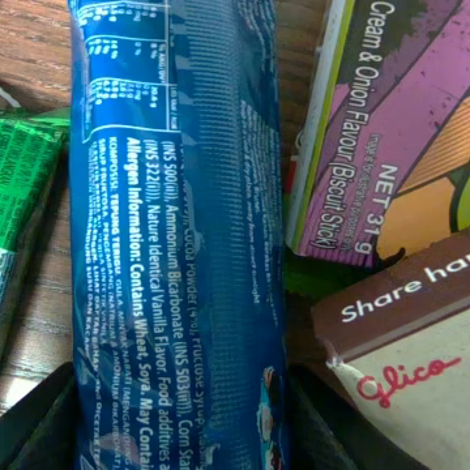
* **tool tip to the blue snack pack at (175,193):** 5 cm
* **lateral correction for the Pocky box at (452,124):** right
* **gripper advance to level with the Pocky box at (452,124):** 1 cm
